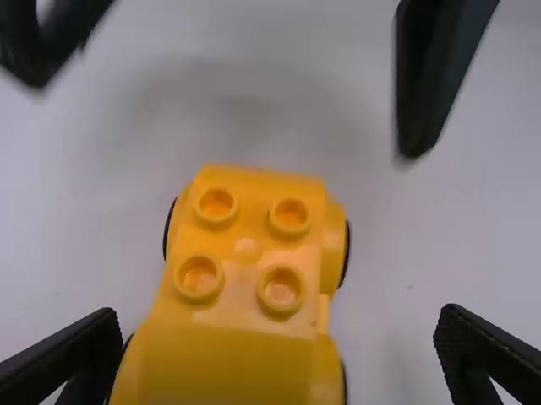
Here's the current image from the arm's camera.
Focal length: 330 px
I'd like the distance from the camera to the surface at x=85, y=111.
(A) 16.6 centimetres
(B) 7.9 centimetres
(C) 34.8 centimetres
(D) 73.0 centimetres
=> A
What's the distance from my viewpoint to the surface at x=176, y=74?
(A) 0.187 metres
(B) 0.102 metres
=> A
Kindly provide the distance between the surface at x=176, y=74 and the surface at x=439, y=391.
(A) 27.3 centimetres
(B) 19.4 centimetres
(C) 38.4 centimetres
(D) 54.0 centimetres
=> B
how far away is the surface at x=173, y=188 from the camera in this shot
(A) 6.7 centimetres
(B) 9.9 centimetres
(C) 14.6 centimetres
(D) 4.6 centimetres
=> C
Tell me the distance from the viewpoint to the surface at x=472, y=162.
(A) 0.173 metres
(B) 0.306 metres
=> A
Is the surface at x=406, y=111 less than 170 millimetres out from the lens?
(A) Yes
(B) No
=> A
